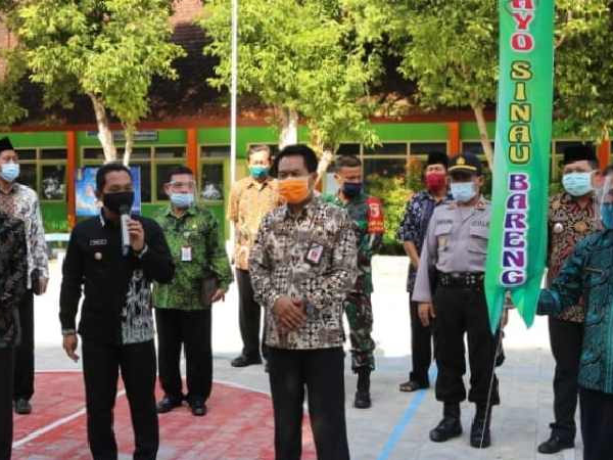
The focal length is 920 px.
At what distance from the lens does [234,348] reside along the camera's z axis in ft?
32.6

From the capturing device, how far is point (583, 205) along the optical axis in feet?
20.9

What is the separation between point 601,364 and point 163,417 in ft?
12.1

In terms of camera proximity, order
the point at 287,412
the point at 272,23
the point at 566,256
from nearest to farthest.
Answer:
the point at 287,412 < the point at 566,256 < the point at 272,23

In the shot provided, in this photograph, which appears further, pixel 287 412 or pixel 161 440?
pixel 161 440

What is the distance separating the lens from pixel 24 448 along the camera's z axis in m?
6.18

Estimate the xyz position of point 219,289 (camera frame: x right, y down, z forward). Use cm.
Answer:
(-63, 43, 657)

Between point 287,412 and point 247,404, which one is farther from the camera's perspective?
point 247,404

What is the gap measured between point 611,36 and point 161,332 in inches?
486

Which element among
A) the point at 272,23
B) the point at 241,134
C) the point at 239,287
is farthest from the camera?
the point at 241,134

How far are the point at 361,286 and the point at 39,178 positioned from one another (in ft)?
69.6

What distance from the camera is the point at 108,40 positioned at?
19.5 meters

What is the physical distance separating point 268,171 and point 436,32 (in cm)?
967

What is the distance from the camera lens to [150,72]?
19.8 meters

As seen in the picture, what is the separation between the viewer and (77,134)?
25.9 m

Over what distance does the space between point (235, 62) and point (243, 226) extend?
33.7 ft

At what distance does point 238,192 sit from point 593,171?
329 cm

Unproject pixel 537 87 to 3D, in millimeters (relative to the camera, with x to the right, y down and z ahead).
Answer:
(1439, -893, 5854)

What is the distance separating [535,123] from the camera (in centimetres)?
584

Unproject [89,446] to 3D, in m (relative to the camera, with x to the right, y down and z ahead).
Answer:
(-1.35, 1.34, 5.67)

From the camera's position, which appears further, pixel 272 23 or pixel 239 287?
pixel 272 23

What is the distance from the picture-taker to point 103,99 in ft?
67.9

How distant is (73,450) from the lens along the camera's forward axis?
616cm
